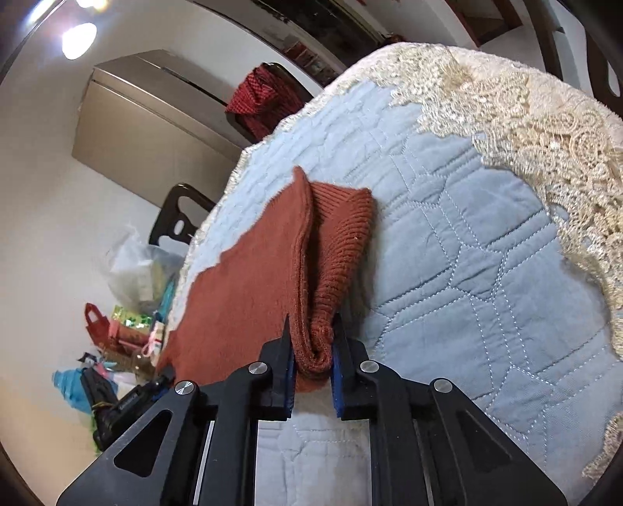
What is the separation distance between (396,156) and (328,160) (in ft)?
0.312

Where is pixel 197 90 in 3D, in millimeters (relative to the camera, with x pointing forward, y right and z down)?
(1037, -661, -1016)

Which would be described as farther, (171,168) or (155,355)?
(171,168)

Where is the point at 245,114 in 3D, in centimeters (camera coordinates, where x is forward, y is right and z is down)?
(87.5, -27.8, -64.1)

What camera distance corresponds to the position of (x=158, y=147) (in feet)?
3.081

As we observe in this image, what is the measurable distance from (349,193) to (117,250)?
1035 mm

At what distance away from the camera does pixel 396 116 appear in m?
0.176

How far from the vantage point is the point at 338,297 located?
129 millimetres

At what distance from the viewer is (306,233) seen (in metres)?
0.167

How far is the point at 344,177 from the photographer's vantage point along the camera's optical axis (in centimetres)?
19.9

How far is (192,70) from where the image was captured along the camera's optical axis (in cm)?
122.3

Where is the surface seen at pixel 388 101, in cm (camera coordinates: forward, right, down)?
(19.4, 8.0, -16.2)

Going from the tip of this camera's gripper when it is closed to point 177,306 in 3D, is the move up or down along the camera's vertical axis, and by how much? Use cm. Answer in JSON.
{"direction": "down", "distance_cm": 7.2}

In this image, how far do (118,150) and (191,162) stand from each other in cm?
47.6

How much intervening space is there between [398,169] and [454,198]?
0.055m

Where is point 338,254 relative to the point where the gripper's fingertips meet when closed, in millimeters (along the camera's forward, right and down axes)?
(11, 16, -40)

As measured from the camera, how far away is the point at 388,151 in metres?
0.166

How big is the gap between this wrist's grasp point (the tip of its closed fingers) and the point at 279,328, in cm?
3.6

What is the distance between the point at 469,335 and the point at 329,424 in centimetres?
8.3

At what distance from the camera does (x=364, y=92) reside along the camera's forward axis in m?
0.245

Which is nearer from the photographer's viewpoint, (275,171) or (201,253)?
(275,171)

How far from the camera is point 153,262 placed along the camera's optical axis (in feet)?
2.731

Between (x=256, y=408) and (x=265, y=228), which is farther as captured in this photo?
(x=265, y=228)

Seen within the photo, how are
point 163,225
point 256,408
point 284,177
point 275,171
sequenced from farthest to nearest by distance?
point 163,225, point 275,171, point 284,177, point 256,408

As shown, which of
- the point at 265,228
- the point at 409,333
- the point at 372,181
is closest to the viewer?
the point at 409,333

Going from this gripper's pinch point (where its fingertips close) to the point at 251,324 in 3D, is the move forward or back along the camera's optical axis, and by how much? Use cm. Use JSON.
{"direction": "forward", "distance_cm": 5.4}

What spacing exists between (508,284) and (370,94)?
0.261 m
